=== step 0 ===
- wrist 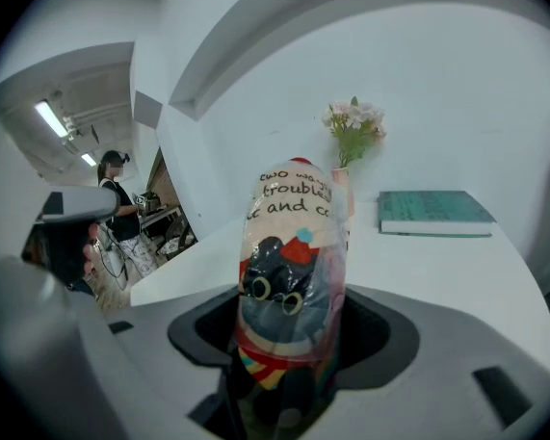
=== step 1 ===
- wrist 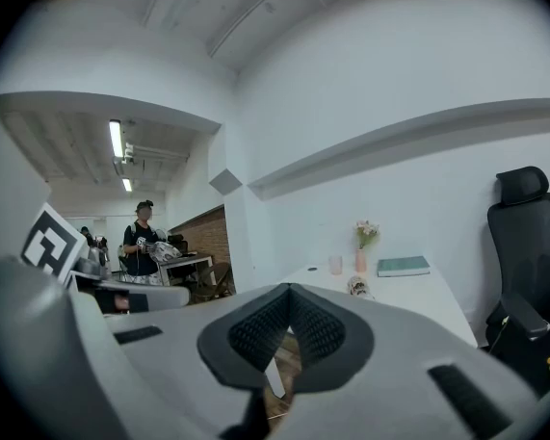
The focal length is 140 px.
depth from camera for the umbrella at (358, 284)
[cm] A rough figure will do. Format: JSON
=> {"answer_cm": 46}
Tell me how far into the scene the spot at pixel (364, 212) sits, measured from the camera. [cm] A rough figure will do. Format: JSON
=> {"answer_cm": 76}
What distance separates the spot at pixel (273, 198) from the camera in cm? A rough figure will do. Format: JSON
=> {"answer_cm": 129}
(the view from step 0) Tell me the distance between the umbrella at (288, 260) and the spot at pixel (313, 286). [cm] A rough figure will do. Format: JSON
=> {"answer_cm": 2}
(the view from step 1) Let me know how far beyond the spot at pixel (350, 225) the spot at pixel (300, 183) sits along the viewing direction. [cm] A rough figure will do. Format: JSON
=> {"answer_cm": 24}
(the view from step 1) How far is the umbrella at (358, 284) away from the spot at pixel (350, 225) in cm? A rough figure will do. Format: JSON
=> {"answer_cm": 45}
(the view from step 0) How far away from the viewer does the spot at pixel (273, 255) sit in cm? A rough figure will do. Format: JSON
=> {"answer_cm": 8}
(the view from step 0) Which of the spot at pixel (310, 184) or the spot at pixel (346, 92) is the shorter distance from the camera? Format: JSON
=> {"answer": "spot at pixel (310, 184)"}
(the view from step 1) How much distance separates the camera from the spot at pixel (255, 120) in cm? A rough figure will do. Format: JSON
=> {"answer_cm": 116}
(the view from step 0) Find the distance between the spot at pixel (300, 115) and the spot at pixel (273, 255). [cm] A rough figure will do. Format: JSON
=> {"answer_cm": 49}
